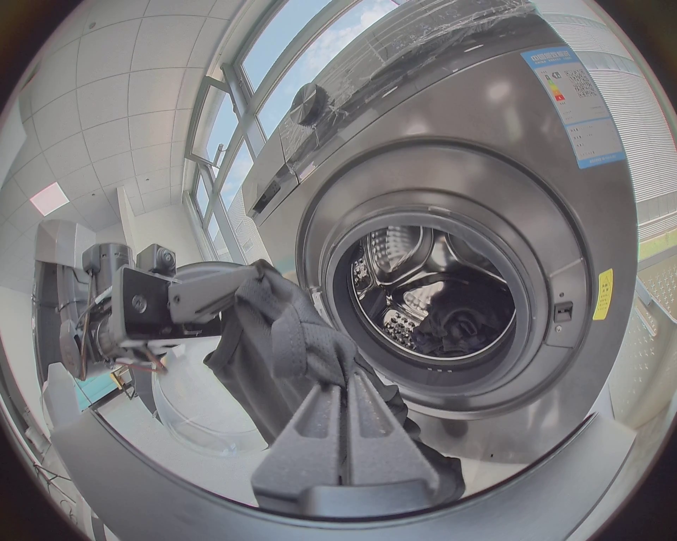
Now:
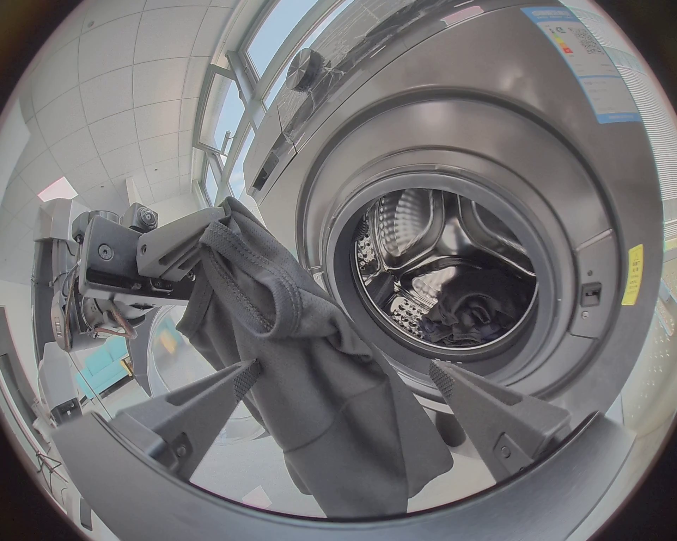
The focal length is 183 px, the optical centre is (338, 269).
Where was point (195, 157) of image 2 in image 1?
[187, 168]
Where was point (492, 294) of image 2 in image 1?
[477, 309]
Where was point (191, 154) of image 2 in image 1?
[183, 164]
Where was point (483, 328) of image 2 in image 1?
[470, 339]
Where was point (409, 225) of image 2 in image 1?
[399, 243]
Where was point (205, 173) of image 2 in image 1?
[196, 184]
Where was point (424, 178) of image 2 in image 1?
[417, 217]
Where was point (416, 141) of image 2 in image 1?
[411, 183]
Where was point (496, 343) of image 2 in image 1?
[482, 353]
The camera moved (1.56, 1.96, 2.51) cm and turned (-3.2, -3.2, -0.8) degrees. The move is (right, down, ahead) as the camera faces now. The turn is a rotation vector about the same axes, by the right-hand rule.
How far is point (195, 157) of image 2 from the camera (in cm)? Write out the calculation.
Match in image 1: (187, 168)
Lens distortion: too large to triangulate
Estimated depth ~ 239.0 cm
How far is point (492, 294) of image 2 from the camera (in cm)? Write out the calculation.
Match in image 1: (477, 309)
Lens distortion: too large to triangulate
Estimated depth ~ 24.0 cm
